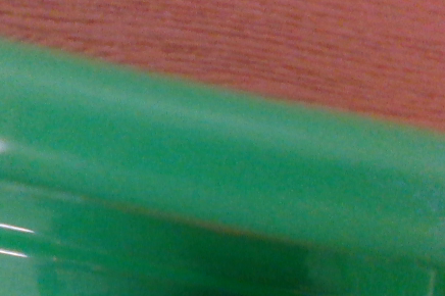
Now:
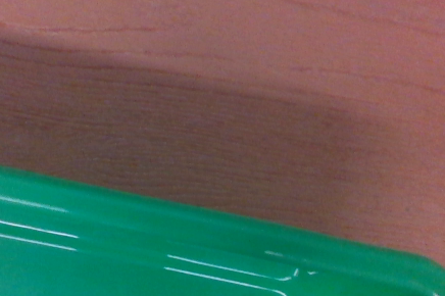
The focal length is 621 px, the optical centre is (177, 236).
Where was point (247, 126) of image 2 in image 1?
[345, 25]
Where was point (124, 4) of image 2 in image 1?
out of view
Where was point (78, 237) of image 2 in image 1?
[30, 231]
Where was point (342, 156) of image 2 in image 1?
out of view
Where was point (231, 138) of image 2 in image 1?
[314, 48]
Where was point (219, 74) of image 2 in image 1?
out of view
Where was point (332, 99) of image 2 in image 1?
out of view
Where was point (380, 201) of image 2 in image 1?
out of view
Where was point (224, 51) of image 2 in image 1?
out of view
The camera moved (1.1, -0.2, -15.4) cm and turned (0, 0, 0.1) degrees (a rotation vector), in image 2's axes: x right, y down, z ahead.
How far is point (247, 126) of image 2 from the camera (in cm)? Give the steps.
Same point in image 1: (345, 25)
Lens distortion: small
Without the rotation = (345, 25) rotated by (0, 0, -0.1) degrees = (345, 25)
Parallax in y = 25 − 126 = -101 px
Pixels from centre = 25 − 236 = -211 px
Depth = (focal length × move down − pixels from centre × move ahead) / parallax = (621 × (-0.2) − (-211) × (-15.4)) / (-101) = (-124.2 − 3249.4) / (-101) = -3373.6 / (-101) = 33.4 cm
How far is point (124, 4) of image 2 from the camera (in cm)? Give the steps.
Same point in image 1: out of view, so can't triangulate
Estimated depth ≈ 33.0 cm
